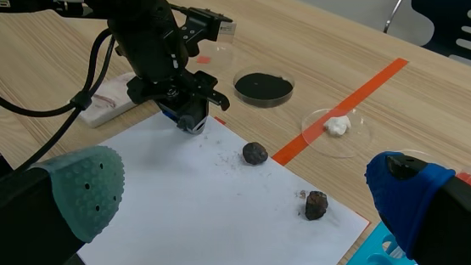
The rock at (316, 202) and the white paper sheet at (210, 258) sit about 11.6 cm from each other.
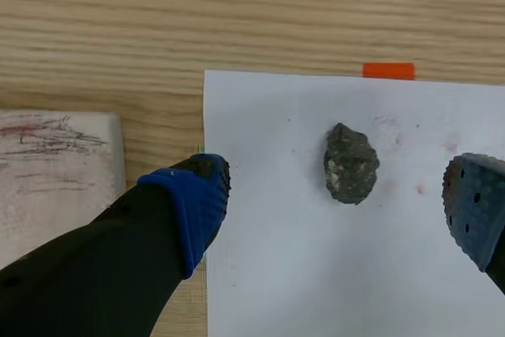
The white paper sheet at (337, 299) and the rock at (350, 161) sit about 7.3 cm from each other.
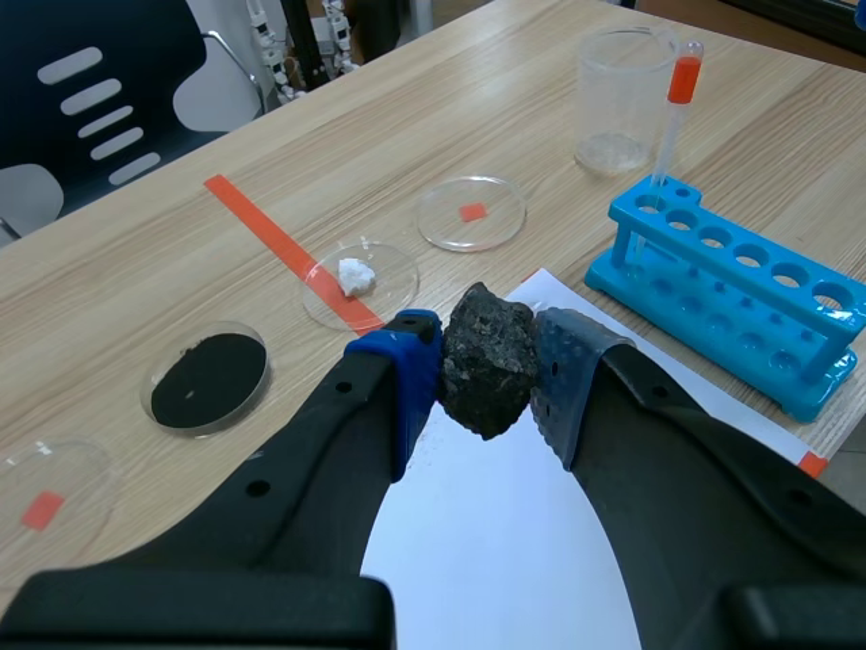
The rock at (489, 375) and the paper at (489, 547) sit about 18.1 cm from each other.
